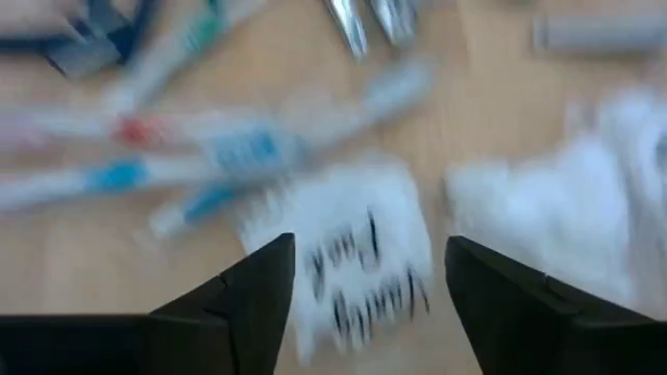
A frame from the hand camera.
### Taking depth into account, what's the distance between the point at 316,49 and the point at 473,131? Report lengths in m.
0.095 metres

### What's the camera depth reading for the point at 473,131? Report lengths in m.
0.176 metres

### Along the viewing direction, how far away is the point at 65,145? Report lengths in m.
0.165 metres

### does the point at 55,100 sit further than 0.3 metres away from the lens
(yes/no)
no

